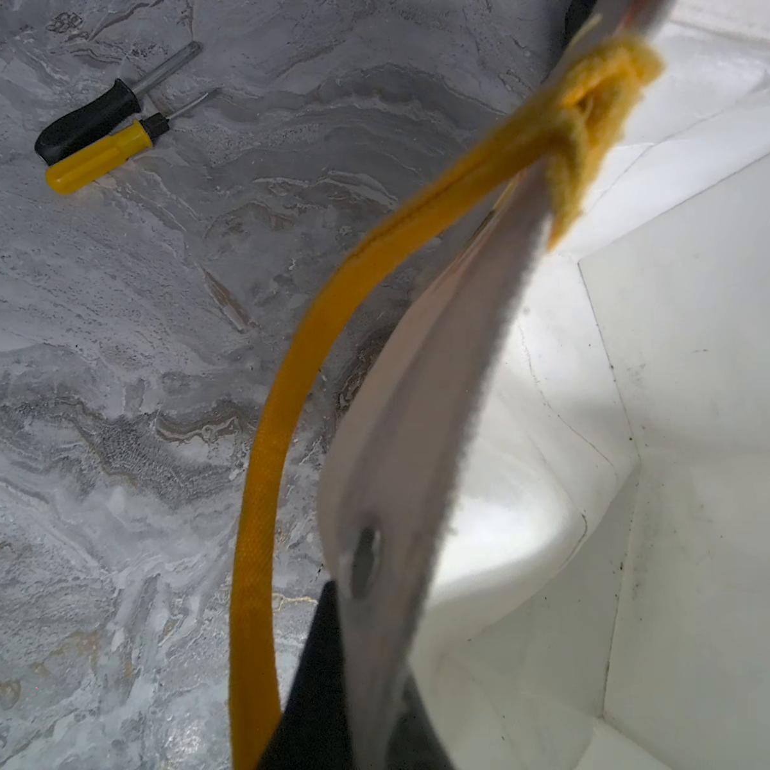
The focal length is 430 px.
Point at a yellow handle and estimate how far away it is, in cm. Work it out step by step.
Position in the image: (108, 153)
Edge pixels: (49, 185), (146, 132)
Size in the image = sqrt((146 - 49)^2 + (185 - 132)^2) = 111 px
Actual size ≈ 7.3 cm
Distance from the camera = focal length * actual size / size in the image = 430 * 7.3 / 111 = 28.3 cm
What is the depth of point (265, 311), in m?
0.31
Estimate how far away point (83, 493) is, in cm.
27.1
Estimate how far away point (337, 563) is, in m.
0.09
